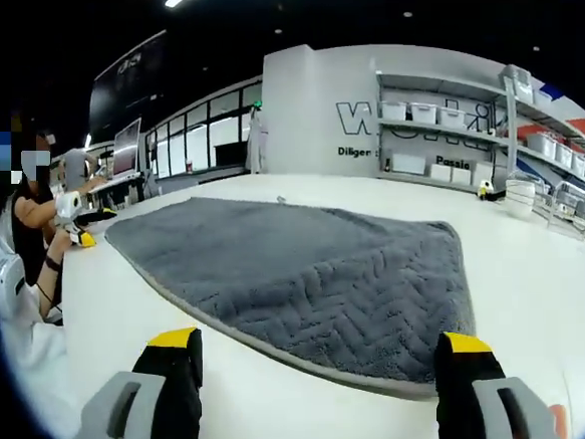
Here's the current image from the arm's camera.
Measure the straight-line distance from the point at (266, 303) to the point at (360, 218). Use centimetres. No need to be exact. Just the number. 24
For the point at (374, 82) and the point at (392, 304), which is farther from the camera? point at (374, 82)
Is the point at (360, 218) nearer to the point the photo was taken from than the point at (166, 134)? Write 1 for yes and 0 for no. 1
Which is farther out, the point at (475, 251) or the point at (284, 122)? point at (284, 122)
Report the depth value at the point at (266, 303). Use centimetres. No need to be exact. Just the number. 16
